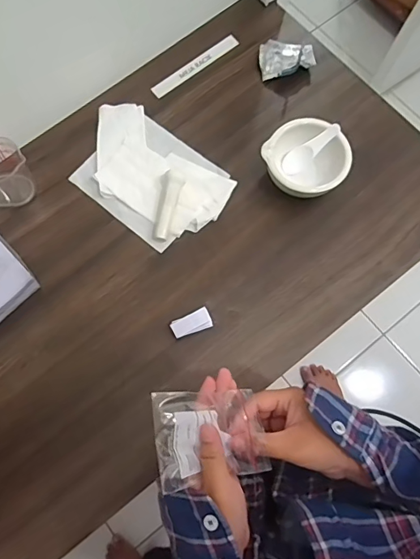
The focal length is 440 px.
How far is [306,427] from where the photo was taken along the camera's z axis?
1.173 feet

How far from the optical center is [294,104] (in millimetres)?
627

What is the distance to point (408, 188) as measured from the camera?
605 millimetres

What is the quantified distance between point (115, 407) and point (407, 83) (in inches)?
58.13

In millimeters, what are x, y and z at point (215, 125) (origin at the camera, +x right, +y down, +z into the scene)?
(5, -211, 616)

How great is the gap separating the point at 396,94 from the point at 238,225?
1.244 meters

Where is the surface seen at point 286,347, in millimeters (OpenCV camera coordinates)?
(90, 82, 537)

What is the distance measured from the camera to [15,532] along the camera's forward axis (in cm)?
45.3

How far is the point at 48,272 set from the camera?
21.40 inches

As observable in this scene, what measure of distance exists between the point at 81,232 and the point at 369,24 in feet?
5.094

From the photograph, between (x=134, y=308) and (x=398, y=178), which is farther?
(x=398, y=178)

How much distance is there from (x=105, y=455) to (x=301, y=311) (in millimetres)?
288

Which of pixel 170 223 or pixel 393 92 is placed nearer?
pixel 170 223

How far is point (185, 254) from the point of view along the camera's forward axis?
55.8cm

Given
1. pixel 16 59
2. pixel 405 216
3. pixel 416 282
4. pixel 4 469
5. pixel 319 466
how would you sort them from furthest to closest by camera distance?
pixel 416 282, pixel 405 216, pixel 16 59, pixel 4 469, pixel 319 466

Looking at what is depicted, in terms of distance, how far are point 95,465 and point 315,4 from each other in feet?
5.977

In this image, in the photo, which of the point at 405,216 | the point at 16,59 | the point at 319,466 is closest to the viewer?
the point at 319,466

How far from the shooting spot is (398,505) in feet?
1.136

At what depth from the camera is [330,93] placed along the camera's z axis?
2.066ft

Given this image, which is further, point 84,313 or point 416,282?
point 416,282

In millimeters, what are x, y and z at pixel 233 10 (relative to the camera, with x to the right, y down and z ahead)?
(32, -393, 661)

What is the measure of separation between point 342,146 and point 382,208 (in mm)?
102

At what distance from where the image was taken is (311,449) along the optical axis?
352mm
